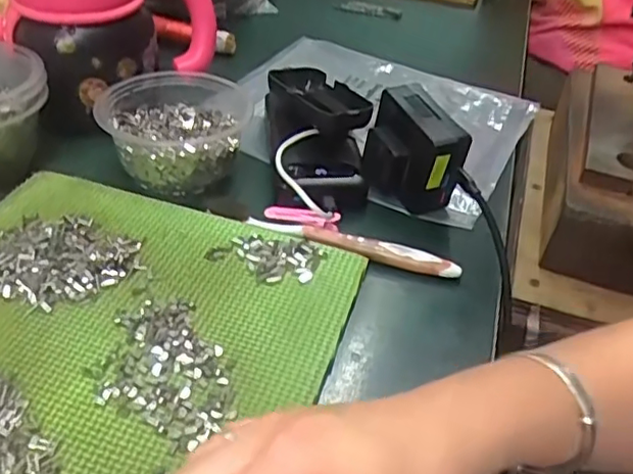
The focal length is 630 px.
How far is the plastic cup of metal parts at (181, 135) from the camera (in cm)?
48.7
